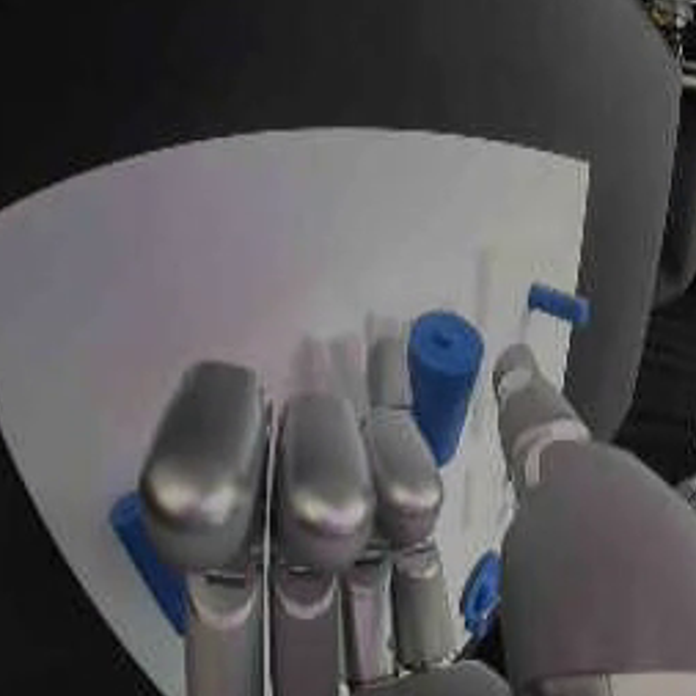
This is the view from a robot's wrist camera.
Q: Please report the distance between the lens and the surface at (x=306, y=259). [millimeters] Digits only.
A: 141
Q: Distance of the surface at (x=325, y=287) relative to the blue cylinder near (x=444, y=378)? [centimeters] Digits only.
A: 5.6
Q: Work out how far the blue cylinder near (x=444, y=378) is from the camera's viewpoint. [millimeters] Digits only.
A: 148
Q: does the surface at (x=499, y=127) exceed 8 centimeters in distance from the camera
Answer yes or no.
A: Yes
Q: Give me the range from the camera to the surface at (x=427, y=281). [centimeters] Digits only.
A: 17.7
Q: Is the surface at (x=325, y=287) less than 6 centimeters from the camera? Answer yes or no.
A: No
